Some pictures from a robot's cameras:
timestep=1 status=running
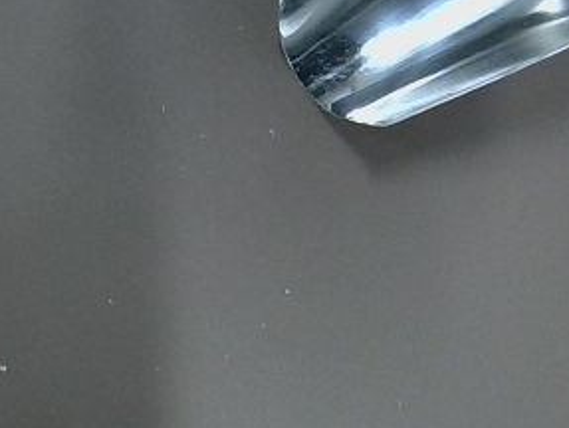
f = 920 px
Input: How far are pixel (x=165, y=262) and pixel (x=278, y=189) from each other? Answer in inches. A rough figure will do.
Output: 2
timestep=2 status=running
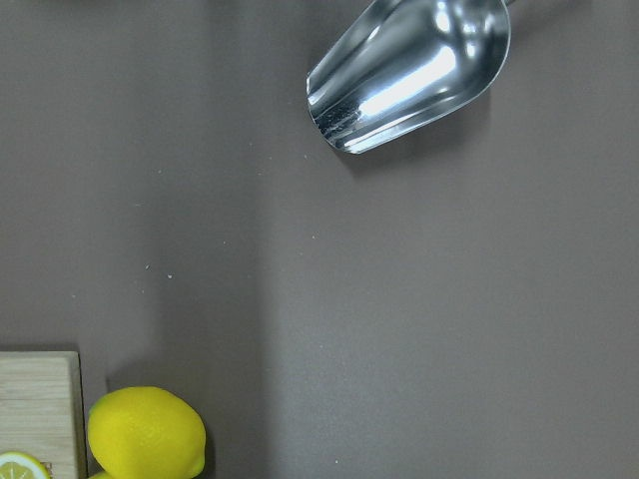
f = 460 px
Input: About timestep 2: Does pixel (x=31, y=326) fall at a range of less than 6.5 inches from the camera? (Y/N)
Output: N.
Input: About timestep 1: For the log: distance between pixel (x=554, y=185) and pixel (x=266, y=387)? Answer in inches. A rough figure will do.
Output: 5
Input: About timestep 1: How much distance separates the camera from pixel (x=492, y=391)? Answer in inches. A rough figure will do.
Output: 14
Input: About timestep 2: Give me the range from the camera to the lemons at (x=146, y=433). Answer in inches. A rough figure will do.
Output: 13
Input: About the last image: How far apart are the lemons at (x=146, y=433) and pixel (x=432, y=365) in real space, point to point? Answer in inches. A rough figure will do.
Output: 9
